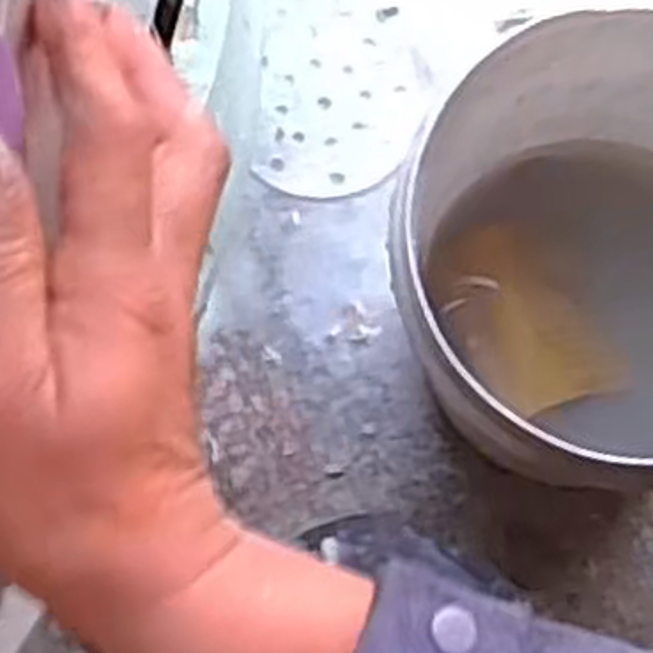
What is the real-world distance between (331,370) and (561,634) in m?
0.555

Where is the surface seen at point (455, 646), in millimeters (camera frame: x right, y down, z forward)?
(36, 89, 350)

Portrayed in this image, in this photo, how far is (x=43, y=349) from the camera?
332 mm

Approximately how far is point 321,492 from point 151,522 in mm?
565

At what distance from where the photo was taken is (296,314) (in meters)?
0.933

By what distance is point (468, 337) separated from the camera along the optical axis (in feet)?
2.780

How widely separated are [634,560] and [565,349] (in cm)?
16.9

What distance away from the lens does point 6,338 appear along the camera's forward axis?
1.076 feet

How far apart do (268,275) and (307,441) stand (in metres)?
0.127

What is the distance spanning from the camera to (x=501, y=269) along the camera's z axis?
2.905ft

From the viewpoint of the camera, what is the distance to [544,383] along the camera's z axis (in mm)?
812

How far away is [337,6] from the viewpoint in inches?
38.63

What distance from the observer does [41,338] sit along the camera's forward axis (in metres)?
0.334

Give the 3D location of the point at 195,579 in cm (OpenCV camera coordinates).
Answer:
(-3.6, 7.0, 34.8)

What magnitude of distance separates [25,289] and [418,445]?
597 millimetres

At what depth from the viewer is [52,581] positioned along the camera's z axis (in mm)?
337

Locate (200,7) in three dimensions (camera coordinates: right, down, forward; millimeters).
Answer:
(-54, -138, 557)
